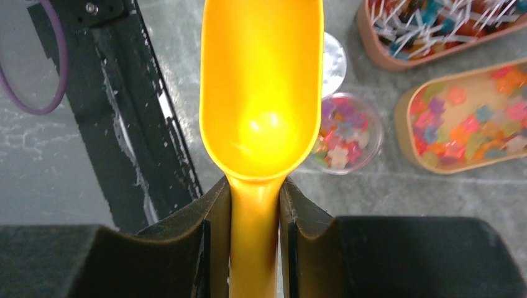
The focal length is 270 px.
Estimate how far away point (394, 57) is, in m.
0.310
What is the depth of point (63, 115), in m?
0.333
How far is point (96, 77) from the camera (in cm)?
32.9
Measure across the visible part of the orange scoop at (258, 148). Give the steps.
Real size ~ 5.0 cm
Edge pixels: (205, 147), (310, 149)
Size in pixels = sqrt((310 - 205)**2 + (149 - 147)**2) = 105 px
